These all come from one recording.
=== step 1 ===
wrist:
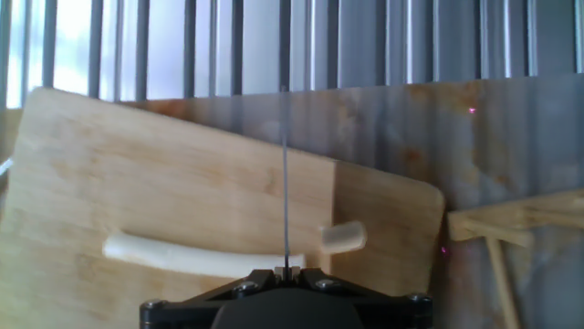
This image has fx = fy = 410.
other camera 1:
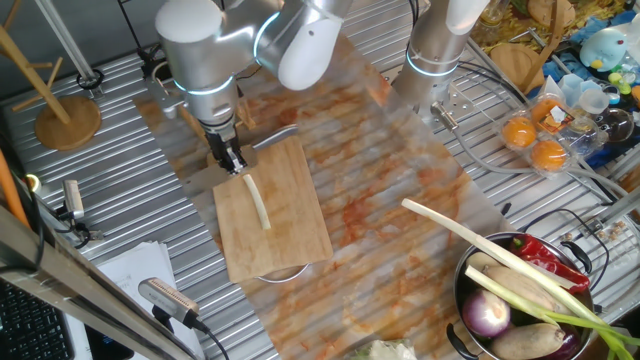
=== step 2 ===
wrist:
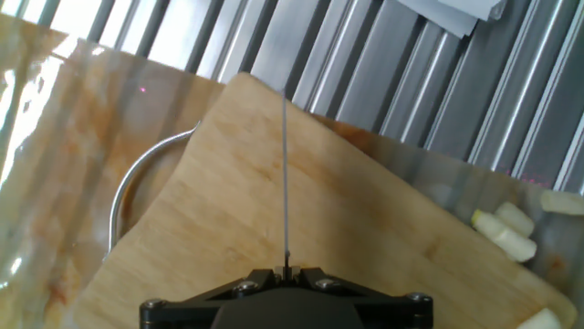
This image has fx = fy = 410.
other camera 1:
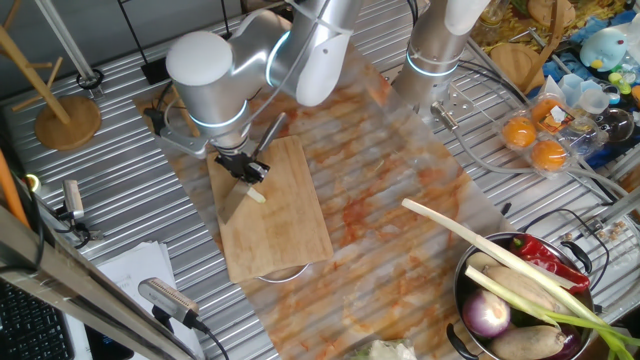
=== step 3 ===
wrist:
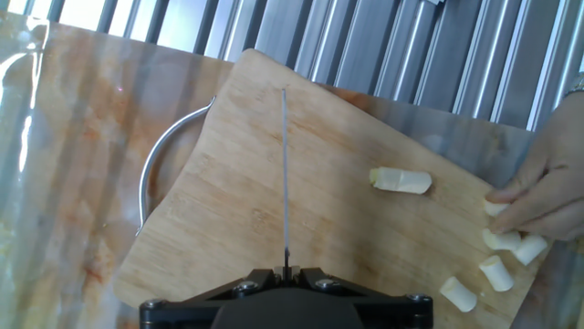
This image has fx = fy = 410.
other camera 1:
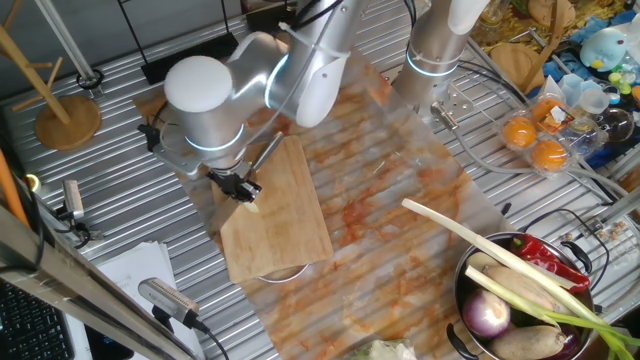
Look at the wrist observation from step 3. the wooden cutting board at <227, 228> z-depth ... 34.7cm
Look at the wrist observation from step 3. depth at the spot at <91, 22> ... 34.6cm
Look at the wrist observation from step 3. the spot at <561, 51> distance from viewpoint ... 40.7cm
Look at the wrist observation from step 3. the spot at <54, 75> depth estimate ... 34.2cm
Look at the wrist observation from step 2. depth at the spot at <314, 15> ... 33.6cm
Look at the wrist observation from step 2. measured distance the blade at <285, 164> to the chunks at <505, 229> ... 18.3cm
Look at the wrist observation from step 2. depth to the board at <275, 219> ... 32.1cm
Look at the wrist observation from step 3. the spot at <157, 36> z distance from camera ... 35.4cm
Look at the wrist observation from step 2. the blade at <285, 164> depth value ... 32.0cm
